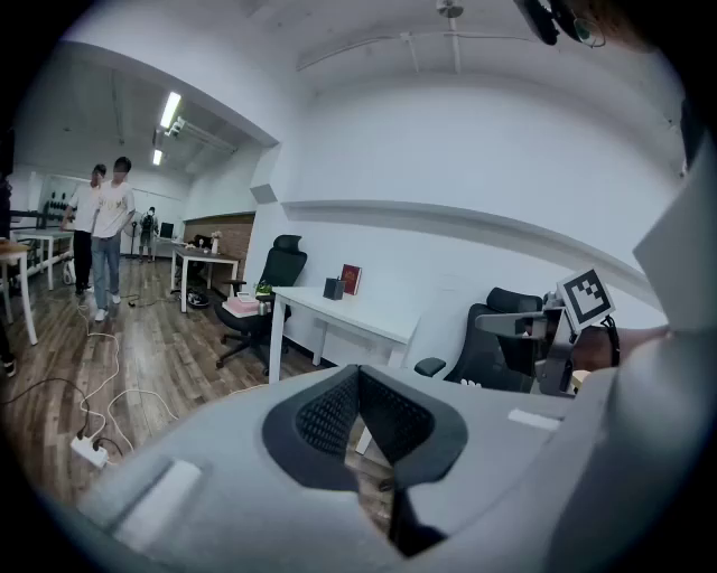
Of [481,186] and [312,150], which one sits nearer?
[481,186]

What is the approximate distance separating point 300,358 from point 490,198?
2023 mm

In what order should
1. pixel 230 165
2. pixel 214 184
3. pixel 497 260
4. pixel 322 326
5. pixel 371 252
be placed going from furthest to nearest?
pixel 214 184
pixel 230 165
pixel 322 326
pixel 371 252
pixel 497 260

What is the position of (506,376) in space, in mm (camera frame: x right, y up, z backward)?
(817, -508, -686)

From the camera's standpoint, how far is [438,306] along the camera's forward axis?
1.124m

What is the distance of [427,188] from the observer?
1.005 m

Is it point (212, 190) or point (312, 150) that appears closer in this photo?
point (312, 150)

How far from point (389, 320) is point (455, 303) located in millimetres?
589

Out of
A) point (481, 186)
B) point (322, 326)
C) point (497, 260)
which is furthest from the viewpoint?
point (322, 326)

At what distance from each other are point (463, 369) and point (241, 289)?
2.298 m

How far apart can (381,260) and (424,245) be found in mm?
339

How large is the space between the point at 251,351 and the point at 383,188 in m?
1.832

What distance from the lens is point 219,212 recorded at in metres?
2.414

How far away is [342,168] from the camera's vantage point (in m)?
1.280

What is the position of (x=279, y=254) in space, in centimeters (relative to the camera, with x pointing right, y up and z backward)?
(-77.2, 29.5, -154.5)

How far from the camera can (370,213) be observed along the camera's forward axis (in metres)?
1.340

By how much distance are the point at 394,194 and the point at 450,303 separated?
86.6 centimetres

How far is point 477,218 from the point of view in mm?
973

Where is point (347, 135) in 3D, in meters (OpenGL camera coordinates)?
(-0.102, 1.384, -1.266)

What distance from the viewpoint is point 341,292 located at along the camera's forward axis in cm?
102.6

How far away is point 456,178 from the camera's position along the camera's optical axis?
92.8cm

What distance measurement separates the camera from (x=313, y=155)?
142.4cm

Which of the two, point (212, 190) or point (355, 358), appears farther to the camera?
point (212, 190)
